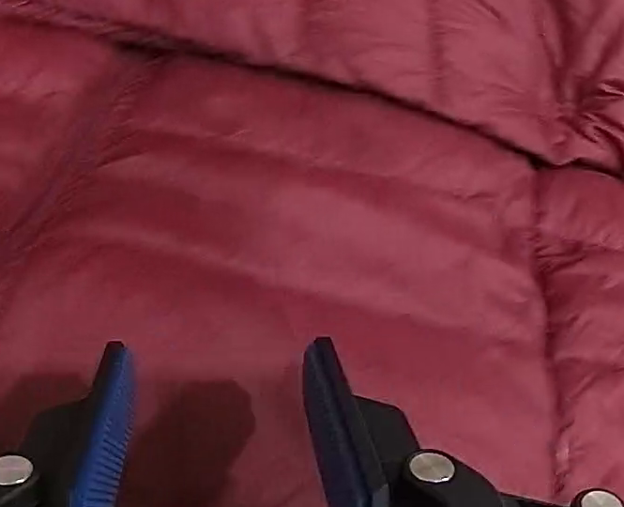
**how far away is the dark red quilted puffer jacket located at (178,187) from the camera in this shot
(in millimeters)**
179 mm

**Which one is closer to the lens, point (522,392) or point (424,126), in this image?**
point (522,392)

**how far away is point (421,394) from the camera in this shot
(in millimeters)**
157 mm

